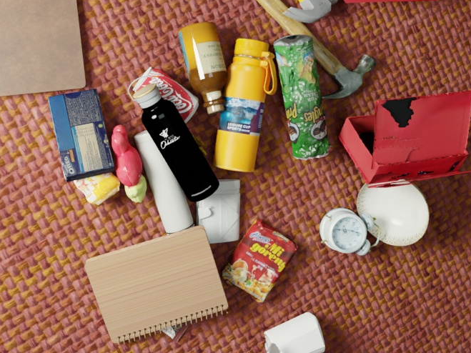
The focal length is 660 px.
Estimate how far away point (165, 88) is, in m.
1.11
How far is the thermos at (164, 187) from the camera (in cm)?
114.9
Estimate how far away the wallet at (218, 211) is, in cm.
118.9
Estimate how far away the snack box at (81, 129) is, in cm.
108.5
